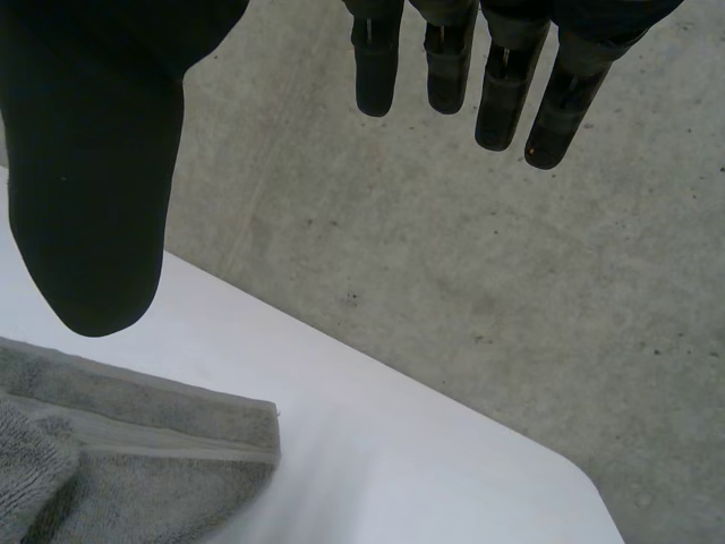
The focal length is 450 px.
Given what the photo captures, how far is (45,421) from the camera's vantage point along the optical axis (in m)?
0.317

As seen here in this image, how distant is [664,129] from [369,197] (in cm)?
40.7

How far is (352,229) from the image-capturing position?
686mm

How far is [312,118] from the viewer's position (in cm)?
66.6

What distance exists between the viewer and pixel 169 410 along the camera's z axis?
392mm

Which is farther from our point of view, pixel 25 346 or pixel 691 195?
pixel 691 195

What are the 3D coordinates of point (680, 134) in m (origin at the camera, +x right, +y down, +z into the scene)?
(0.428, -0.178, 0.587)

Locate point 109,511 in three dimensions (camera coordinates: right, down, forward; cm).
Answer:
(-15.4, 15.0, 27.3)

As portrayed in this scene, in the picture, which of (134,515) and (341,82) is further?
(341,82)

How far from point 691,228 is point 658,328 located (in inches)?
5.77

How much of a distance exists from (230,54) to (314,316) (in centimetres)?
42.2

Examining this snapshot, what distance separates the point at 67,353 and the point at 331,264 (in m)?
0.378

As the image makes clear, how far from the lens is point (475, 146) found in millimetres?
634

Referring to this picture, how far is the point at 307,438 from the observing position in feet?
1.486

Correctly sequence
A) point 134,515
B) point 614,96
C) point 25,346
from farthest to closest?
point 614,96
point 25,346
point 134,515

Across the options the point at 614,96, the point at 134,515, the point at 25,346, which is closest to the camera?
the point at 134,515

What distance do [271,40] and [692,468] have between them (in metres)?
0.898

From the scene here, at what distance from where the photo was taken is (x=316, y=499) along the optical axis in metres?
0.379

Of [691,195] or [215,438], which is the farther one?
[691,195]

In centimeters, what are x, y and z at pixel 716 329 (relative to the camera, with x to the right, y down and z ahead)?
(50.7, 8.6, 62.5)

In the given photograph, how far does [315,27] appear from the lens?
0.641 metres

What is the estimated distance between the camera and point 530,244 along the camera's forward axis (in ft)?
2.119

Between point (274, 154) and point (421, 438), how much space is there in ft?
1.501
